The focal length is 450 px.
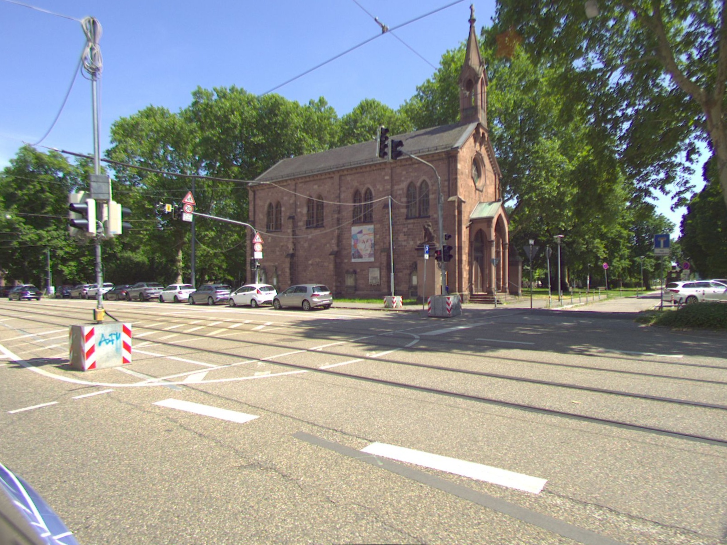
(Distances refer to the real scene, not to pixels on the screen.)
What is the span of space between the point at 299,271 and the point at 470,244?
13818 mm

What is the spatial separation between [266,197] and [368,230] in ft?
36.4

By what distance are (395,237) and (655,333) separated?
19316mm

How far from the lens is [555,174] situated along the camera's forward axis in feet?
122

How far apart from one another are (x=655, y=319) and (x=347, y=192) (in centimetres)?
2286

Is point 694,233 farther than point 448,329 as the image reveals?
Yes

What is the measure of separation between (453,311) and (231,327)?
30.9ft

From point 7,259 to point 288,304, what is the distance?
199 ft

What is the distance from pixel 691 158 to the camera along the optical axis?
708 inches

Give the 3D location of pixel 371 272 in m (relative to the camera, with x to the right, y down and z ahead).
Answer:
(0.62, -0.01, 32.31)

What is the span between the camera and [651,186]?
1969cm

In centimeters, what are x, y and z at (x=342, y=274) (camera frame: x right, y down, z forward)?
(-150, 10, 3376)

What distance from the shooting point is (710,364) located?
294 inches

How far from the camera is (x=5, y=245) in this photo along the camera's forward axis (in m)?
66.4

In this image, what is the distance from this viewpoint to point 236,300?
30.2m

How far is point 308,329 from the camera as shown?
586 inches

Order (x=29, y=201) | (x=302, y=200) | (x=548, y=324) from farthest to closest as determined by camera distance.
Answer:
(x=29, y=201) > (x=302, y=200) > (x=548, y=324)

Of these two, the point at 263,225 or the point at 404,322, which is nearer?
the point at 404,322

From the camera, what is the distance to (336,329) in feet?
48.4

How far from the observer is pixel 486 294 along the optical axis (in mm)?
32653

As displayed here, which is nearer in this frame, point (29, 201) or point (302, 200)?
point (302, 200)

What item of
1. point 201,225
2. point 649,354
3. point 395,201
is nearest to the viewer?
point 649,354

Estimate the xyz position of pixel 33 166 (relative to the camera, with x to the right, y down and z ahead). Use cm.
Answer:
(-4328, -1357, 6179)
